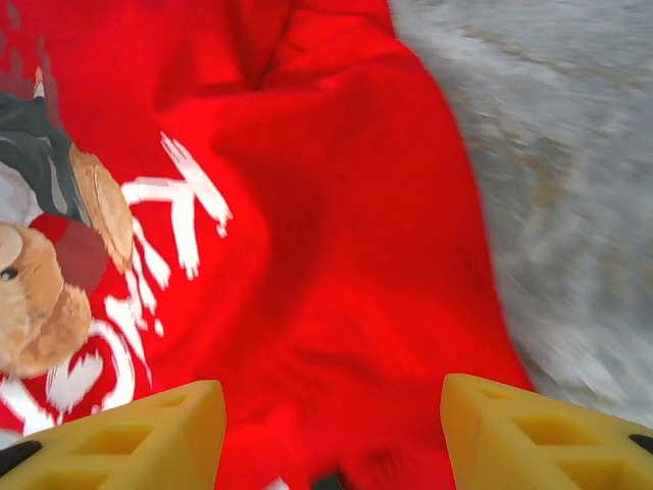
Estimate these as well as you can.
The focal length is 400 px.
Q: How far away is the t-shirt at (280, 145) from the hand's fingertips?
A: around 10 cm
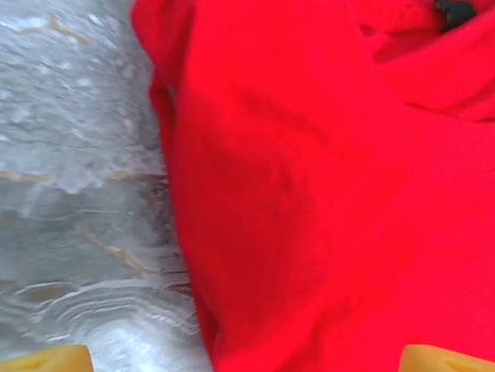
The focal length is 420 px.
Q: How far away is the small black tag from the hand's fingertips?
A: around 16 cm
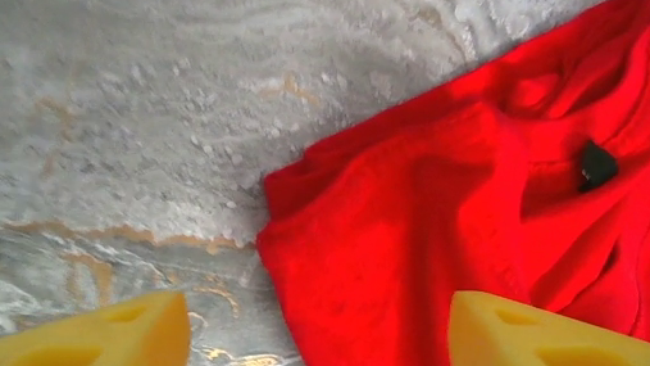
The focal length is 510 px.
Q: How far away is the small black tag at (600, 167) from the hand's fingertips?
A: around 13 cm
